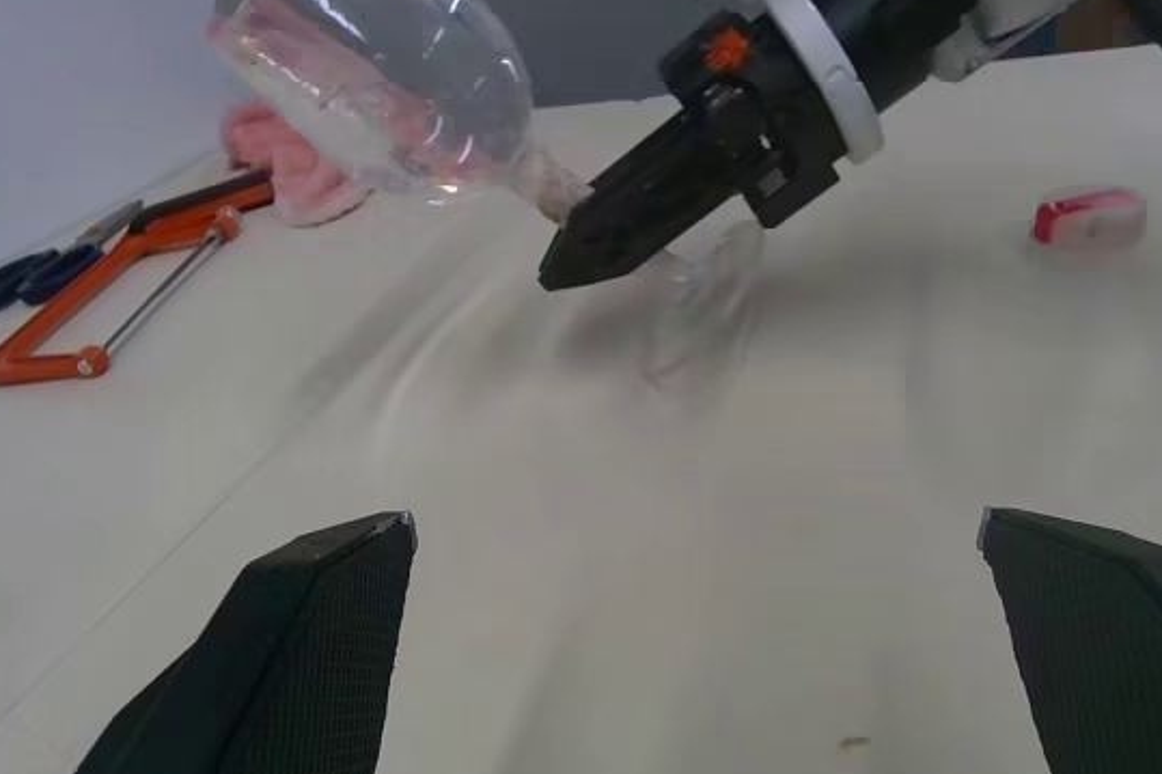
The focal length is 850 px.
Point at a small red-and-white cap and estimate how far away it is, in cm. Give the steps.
Position in the image: (1085, 218)
Edge pixels: (1088, 190), (1088, 249)
Size in pixels = 249 - 190 = 59 px
Physical size ≈ 2.3 cm
Distance from the camera = focal length × physical size / size in pixels = 850 × 2.3 / 59 = 33.1 cm
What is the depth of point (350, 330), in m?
0.41
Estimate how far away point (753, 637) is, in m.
0.21
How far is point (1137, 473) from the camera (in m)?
0.23
